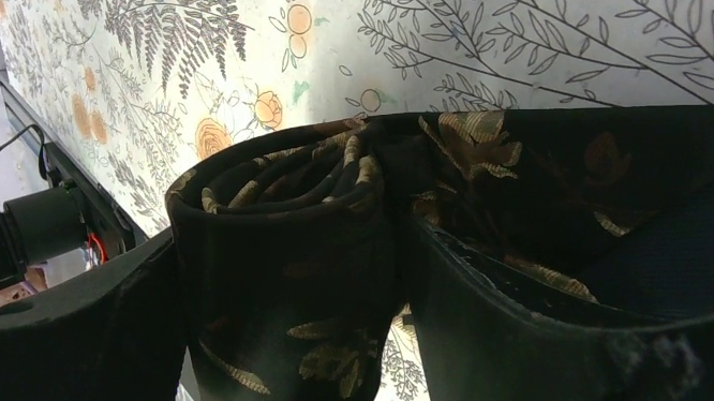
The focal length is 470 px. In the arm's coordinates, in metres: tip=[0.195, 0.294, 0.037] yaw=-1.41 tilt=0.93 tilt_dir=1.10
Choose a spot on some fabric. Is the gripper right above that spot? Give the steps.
Fabric: at (216, 23)
Where the gripper would land: (370, 192)
Error right in the image ~ -0.092 m
Error up in the image ~ 0.055 m
Image right, in the arm's axes = (cos(yaw), sin(yaw)) = (cos(-1.41), sin(-1.41)) = (0.160, -0.987)
Image up, in the arm's axes = (-sin(yaw), cos(yaw)) = (0.987, 0.160)
Move = error right * image right + error up * image up = -0.092 * (0.160, -0.987) + 0.055 * (0.987, 0.160) = (0.040, 0.100) m
Target = tip + move = (0.195, 0.294) + (0.040, 0.100) = (0.235, 0.394) m
Length of the move = sqrt(0.040**2 + 0.100**2) = 0.108 m
Lined up (within 0.02 m)? 0.108 >= 0.02, so no
